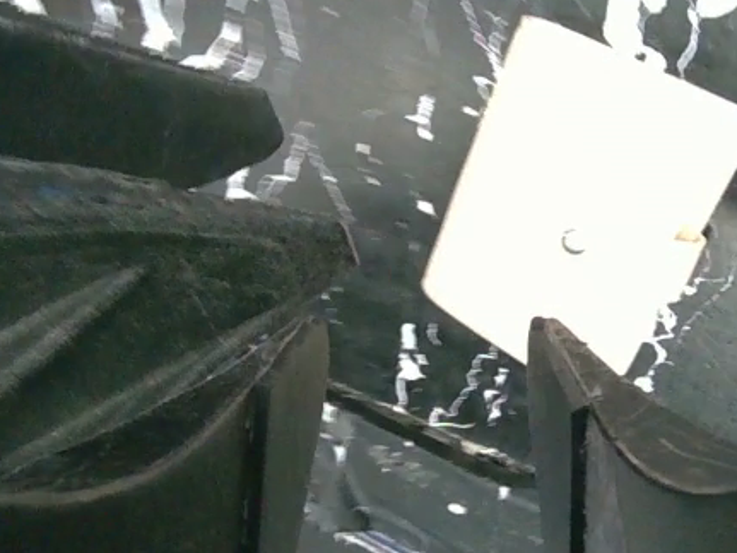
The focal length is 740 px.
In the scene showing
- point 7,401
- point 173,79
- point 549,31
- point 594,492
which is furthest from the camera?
point 549,31

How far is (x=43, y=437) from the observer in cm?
11.2

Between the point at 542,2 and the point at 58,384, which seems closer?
the point at 58,384

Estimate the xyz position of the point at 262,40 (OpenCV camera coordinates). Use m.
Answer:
(-0.042, -0.096, 0.303)

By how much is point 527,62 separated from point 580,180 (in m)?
0.041

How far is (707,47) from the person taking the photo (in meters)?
0.207

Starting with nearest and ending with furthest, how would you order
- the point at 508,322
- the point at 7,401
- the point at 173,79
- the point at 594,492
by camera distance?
the point at 594,492, the point at 7,401, the point at 173,79, the point at 508,322

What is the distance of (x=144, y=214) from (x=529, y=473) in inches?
9.44

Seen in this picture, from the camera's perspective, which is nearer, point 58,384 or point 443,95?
point 58,384

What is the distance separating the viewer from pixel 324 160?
1.004 ft

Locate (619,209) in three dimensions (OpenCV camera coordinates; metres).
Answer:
(0.078, -0.021, 0.223)

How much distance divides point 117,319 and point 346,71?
0.198 metres

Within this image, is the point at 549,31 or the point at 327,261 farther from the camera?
the point at 549,31

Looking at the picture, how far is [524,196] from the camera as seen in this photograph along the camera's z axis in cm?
24.2

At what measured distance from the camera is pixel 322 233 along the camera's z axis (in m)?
0.121

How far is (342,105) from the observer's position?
0.291 meters

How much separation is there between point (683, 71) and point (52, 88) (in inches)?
6.78

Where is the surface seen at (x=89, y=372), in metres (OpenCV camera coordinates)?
(-0.039, 0.013, 0.111)

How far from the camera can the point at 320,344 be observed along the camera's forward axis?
5.85 inches

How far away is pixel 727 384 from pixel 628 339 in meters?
0.037

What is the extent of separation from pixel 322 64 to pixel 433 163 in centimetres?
6.0

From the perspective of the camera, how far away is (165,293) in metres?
0.108

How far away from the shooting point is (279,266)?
0.379 feet
